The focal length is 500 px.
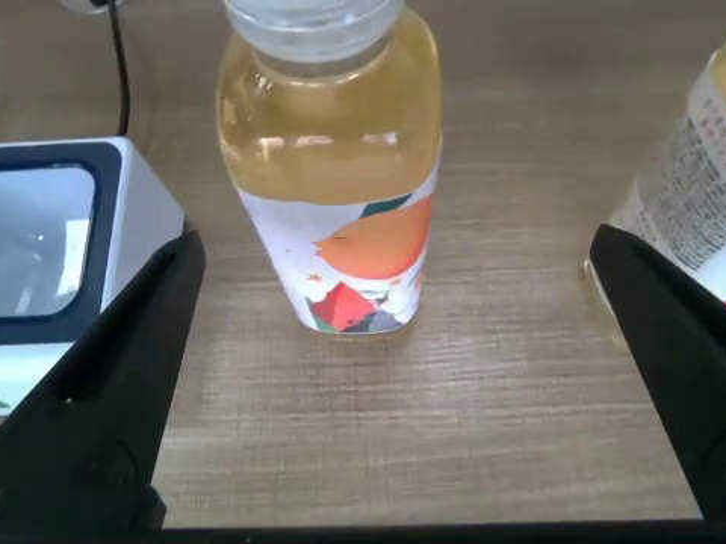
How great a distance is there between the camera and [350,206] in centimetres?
13.7

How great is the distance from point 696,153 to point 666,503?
0.489 ft

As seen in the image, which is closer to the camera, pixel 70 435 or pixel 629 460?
pixel 70 435

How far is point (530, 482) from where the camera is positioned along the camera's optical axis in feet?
0.71

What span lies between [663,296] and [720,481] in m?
0.03

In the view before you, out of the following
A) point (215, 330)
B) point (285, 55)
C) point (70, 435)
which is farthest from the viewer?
point (215, 330)

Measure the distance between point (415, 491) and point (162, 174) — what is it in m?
0.23

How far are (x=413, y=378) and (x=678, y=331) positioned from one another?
158mm

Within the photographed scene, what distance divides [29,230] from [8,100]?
0.17m

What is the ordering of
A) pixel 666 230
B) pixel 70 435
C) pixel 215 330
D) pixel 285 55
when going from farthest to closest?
pixel 215 330 → pixel 666 230 → pixel 285 55 → pixel 70 435

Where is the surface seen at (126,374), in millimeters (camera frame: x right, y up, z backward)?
(-39, -17, -80)

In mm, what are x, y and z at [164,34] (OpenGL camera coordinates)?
(-143, 171, -348)

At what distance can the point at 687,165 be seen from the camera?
0.17 m

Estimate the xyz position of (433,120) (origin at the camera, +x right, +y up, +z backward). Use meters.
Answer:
(0.019, 0.041, -0.132)

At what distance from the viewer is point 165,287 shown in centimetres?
9.7

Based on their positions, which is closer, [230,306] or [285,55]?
[285,55]

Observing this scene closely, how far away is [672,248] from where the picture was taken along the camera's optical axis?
0.18 m

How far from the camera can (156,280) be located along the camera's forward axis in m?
0.10

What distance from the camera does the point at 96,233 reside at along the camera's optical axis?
0.21 metres

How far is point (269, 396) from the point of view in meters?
0.23

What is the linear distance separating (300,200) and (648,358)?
0.09 meters

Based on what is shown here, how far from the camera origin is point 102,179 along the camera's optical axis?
21.9cm

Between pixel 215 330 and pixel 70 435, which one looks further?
pixel 215 330
